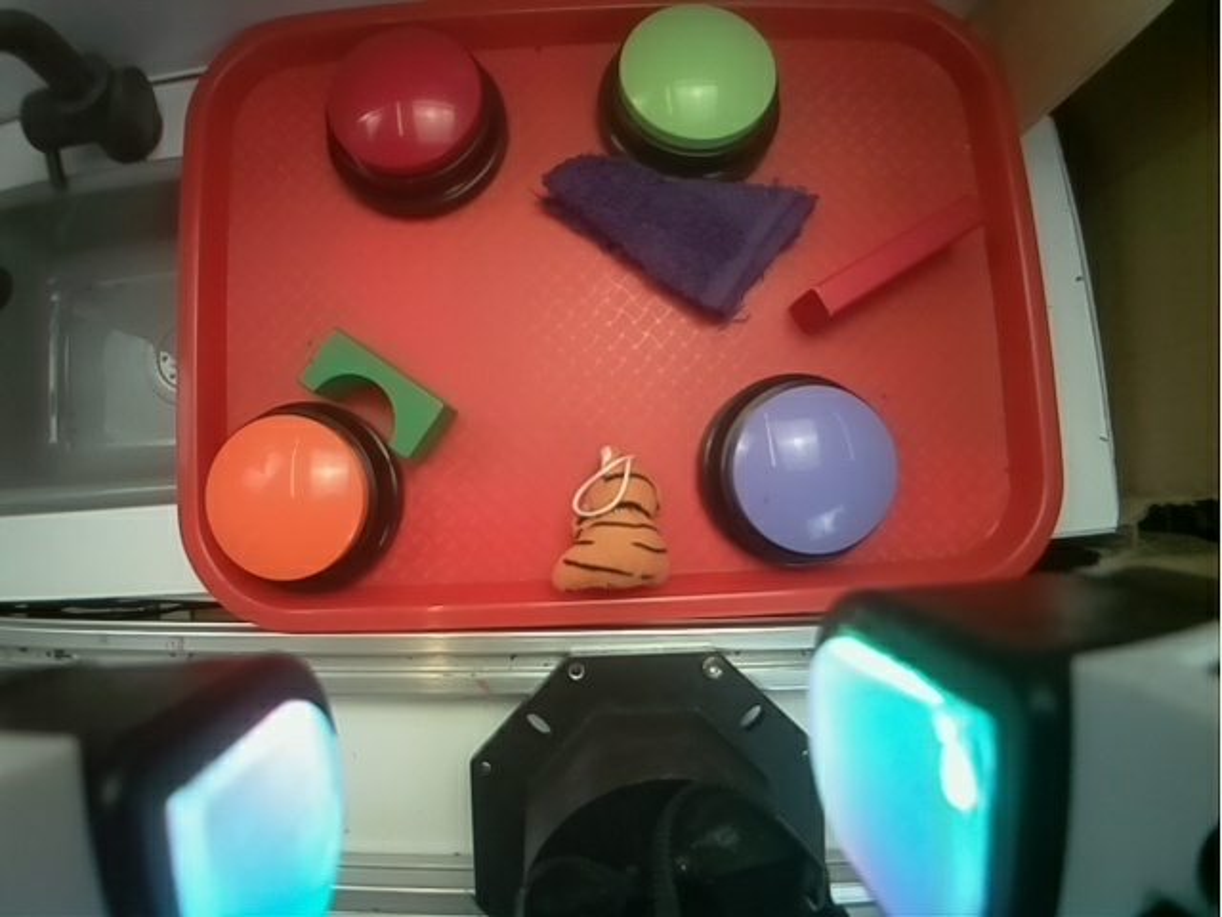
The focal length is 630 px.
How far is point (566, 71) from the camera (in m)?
0.315
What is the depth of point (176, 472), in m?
0.300
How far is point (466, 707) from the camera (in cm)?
28.9
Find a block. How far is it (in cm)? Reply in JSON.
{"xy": [886, 270], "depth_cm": 28.0}
